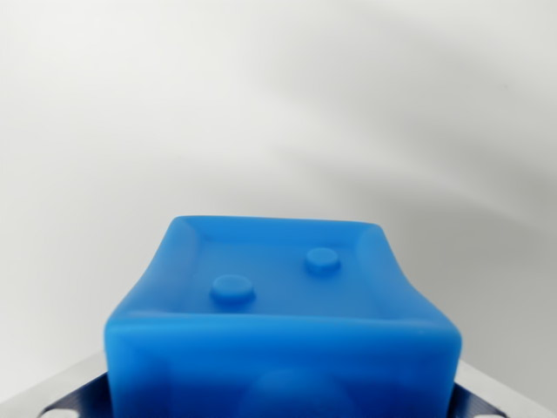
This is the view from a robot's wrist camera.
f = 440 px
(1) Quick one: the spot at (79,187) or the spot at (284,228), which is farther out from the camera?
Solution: The spot at (79,187) lies farther out.
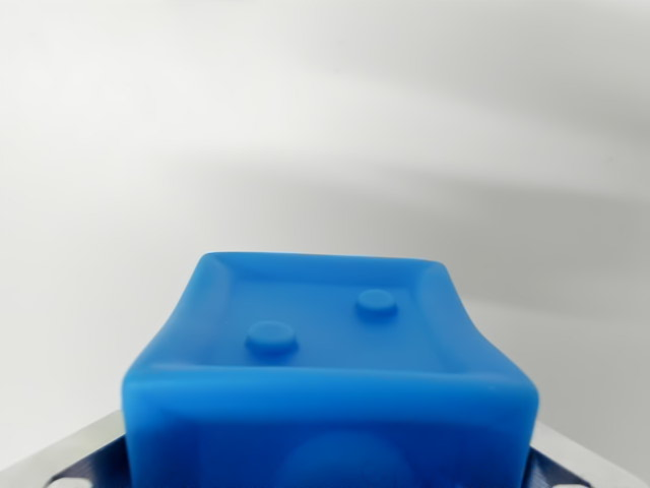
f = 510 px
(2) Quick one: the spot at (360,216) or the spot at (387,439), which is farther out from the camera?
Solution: The spot at (360,216) lies farther out.
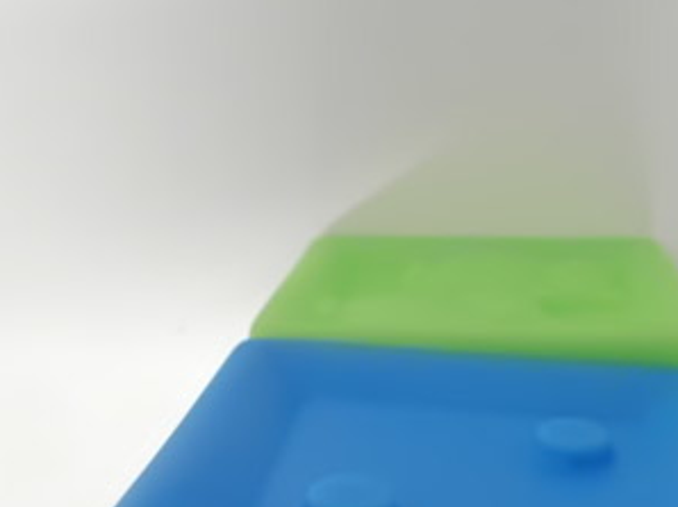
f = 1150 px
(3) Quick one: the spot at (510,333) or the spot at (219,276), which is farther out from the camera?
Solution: The spot at (219,276) lies farther out.
